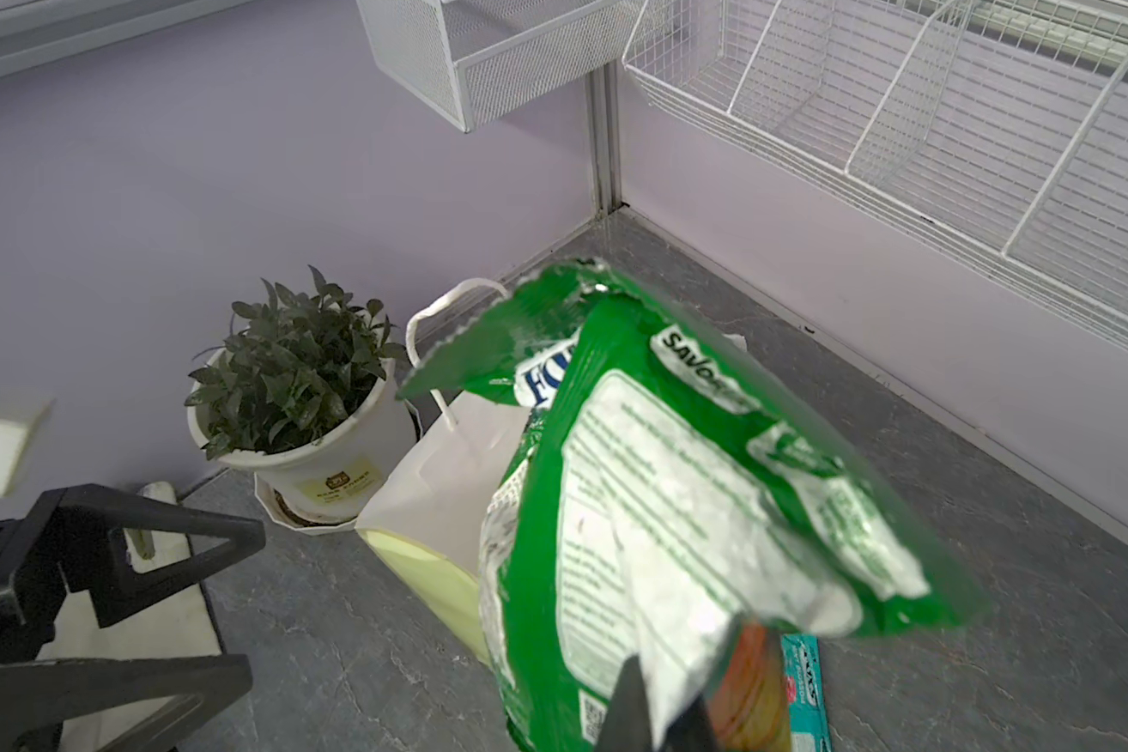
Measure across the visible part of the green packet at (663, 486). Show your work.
True size: about 6.9 cm
Endpoints: (558, 263), (733, 635)
Size in the image = sqrt((733 - 558)^2 + (635 - 263)^2) = 411 px
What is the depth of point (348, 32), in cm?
54.1
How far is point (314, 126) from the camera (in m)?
0.562
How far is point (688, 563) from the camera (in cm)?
7.8
